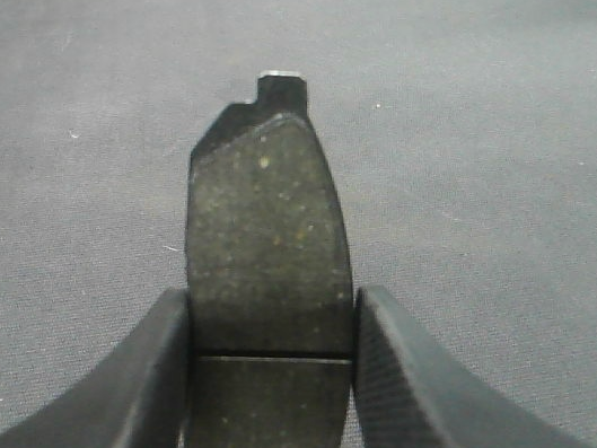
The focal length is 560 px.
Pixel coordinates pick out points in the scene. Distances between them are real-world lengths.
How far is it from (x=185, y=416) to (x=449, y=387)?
58 millimetres

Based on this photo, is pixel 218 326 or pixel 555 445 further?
pixel 218 326

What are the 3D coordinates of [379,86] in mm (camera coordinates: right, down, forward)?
(79, -135, 539)

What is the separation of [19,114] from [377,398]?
472mm

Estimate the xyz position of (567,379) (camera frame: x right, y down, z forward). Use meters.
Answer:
(0.154, 0.089, 0.336)

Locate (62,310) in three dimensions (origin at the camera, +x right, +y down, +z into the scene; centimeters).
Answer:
(-14.6, 5.4, 34.4)

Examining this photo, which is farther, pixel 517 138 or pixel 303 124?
pixel 517 138

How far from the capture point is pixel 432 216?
1.377 feet

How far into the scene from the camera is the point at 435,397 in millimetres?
80

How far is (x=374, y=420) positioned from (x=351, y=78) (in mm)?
480

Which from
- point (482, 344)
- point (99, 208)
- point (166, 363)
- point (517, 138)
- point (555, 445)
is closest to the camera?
point (555, 445)

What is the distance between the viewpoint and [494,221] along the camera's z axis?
0.420 m

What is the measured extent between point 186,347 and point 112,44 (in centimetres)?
53.2

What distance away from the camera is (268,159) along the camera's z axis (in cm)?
11.6

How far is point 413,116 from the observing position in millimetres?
506

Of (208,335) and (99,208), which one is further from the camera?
(99,208)

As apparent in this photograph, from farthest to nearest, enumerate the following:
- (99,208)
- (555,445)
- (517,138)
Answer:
1. (517,138)
2. (99,208)
3. (555,445)

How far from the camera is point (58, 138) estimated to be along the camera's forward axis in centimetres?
45.6

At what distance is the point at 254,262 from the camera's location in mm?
115

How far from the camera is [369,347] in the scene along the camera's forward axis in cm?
10.9

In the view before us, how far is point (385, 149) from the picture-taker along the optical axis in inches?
18.57

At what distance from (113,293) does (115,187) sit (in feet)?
0.326

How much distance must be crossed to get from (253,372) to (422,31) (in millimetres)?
586
